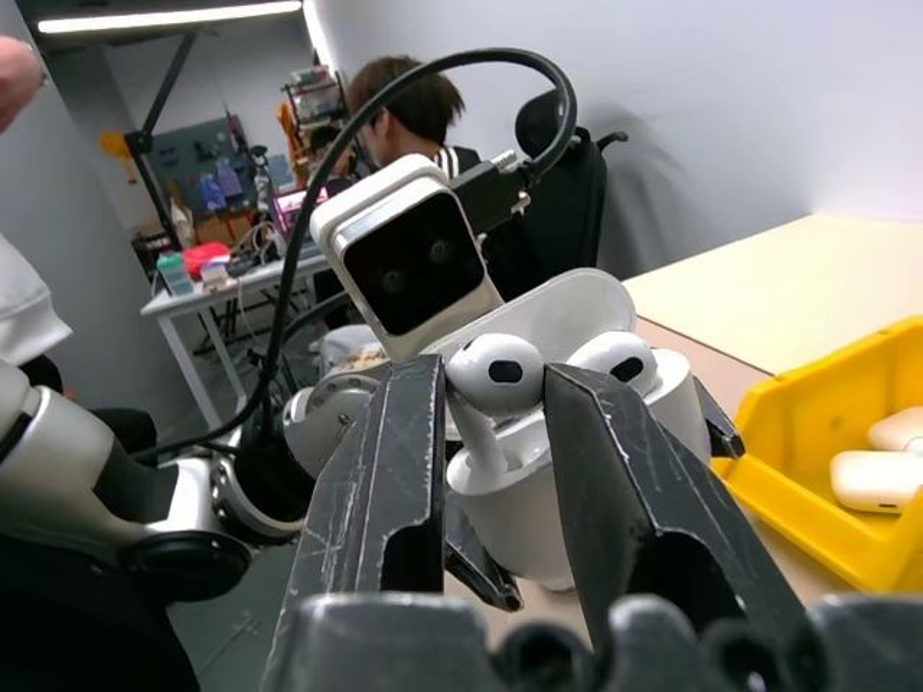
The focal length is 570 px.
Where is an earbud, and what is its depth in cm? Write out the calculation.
Position in the image: (620, 353)
Edge pixels: (588, 343), (656, 373)
Apparent span = √((656 - 588)² + (373 - 343)²) = 74 px
True span ≈ 1.6 cm
Distance from the camera = focal length × true span / apparent span = 570 × 1.6 / 74 = 12.3 cm
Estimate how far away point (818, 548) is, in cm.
27.5
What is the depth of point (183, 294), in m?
1.757
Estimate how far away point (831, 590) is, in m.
0.275
